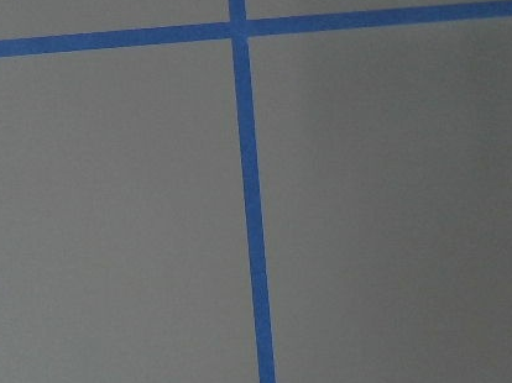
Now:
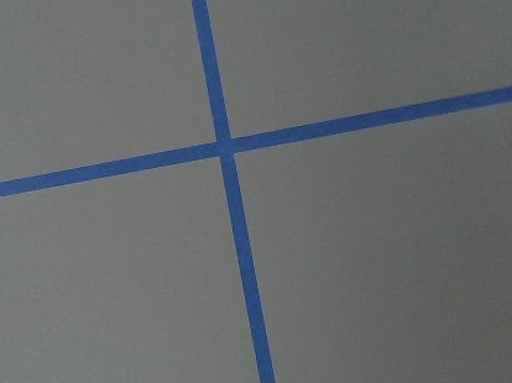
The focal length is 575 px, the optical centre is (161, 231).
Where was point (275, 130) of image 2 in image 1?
[294, 16]
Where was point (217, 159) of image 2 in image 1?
[228, 42]
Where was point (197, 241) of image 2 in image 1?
[196, 132]
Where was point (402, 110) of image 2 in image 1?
[431, 10]
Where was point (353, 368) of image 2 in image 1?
[350, 284]
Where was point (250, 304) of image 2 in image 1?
[248, 207]
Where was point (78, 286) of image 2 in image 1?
[58, 170]
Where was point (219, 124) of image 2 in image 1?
[234, 2]
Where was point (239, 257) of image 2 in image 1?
[241, 154]
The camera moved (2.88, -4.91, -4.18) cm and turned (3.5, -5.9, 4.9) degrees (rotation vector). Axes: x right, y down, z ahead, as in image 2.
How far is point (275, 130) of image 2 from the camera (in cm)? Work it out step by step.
In image 1: (294, 16)
Lens distortion: small
Without the rotation = (294, 16) rotated by (-3.5, 5.9, -4.9) degrees = (337, 37)
Disparity in y = 37 − 130 = -93 px
Pixels from centre = 37 − 231 = -194 px
Depth = (focal length × move down − pixels from centre × move ahead) ÷ disparity = (575 × (-4.91) − (-194) × (-4.18)) ÷ (-93) = (-2823.25 − 810.92) ÷ (-93) = -3634.17 ÷ (-93) = 39.1 cm
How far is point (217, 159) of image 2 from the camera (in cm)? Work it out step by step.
In image 1: (228, 42)
Lens distortion: small
Without the rotation = (228, 42) rotated by (-3.5, 5.9, -4.9) degrees = (272, 70)
Disparity in y = 70 − 159 = -89 px
Pixels from centre = 70 − 231 = -161 px
Depth = (focal length × move down − pixels from centre × move ahead) ÷ disparity = (575 × (-4.91) − (-161) × (-4.18)) ÷ (-89) = (-2823.25 − 672.98) ÷ (-89) = -3496.23 ÷ (-89) = 39.3 cm
